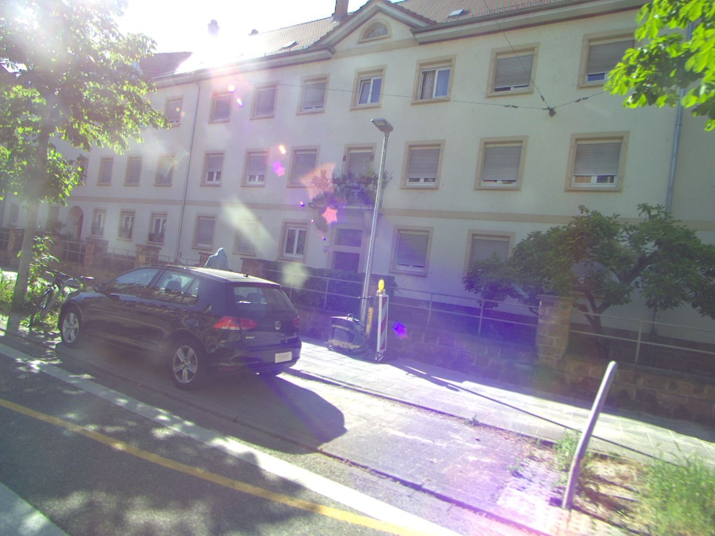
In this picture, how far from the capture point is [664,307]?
1138 cm

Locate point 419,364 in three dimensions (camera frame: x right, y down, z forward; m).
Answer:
(1.21, 1.84, 8.67)

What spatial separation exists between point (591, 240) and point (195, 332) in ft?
26.7

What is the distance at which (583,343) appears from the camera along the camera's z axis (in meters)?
12.9

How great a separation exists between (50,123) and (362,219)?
10138 millimetres

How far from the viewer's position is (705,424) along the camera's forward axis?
6638mm

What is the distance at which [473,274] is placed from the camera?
13.1 metres

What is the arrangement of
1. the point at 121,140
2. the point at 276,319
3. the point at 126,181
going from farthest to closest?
the point at 126,181
the point at 121,140
the point at 276,319

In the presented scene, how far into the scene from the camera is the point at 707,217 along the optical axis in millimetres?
11819

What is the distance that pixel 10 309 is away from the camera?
844 cm

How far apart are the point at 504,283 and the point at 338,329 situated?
4.20 metres

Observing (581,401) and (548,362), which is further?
(548,362)

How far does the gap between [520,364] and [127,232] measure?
73.9 feet

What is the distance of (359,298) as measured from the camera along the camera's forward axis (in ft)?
36.3

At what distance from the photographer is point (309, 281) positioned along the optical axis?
438 inches

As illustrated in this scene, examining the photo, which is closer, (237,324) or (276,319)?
(237,324)

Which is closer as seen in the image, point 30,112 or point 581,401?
point 581,401

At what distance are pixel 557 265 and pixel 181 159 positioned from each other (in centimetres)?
1907

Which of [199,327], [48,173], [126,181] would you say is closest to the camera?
[199,327]

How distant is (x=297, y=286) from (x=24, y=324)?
5705mm

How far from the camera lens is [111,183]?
2523 cm

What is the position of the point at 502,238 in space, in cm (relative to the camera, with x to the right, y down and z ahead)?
(467, -90, 1443)

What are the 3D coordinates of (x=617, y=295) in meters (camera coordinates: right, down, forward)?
(5.26, 0.54, 9.06)
